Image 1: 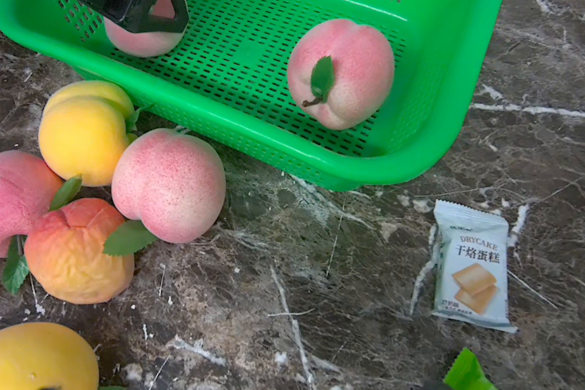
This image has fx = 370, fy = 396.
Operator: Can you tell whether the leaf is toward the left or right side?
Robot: left
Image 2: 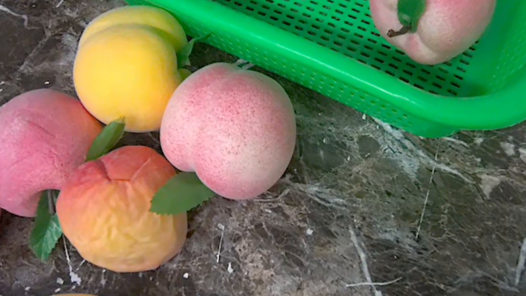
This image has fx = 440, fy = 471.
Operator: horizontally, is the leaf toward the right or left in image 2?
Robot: left
